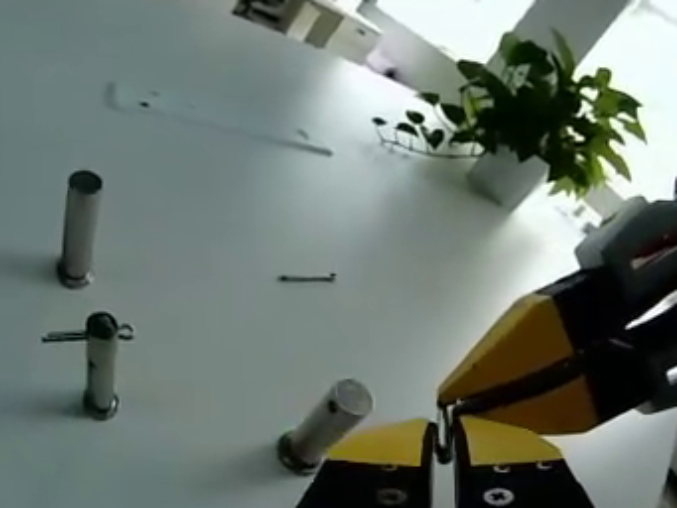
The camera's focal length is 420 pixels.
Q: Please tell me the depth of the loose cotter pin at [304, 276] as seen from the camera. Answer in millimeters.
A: Close to 330 millimeters.
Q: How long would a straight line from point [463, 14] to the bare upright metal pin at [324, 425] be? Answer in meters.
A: Around 3.70 meters, point to point.
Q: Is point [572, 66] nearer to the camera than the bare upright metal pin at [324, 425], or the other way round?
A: That would be the bare upright metal pin at [324, 425].
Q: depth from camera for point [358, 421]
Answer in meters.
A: 0.17 meters.
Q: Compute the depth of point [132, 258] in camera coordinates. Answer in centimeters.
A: Roughly 25 centimeters from the viewpoint.
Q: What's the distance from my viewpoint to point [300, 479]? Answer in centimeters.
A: 20 centimeters from the camera.
